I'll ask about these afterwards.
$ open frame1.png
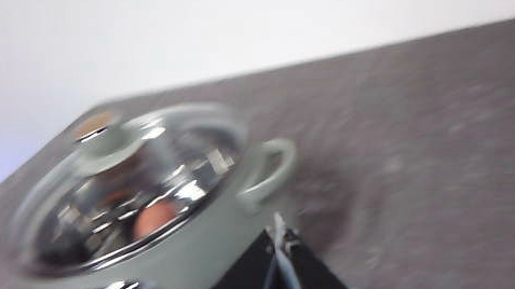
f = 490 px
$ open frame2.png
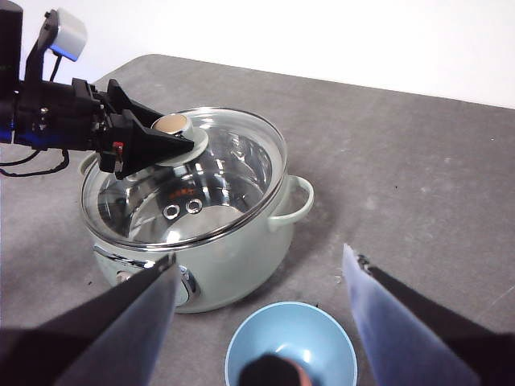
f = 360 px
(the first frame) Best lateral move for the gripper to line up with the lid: left.
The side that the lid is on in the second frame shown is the left.
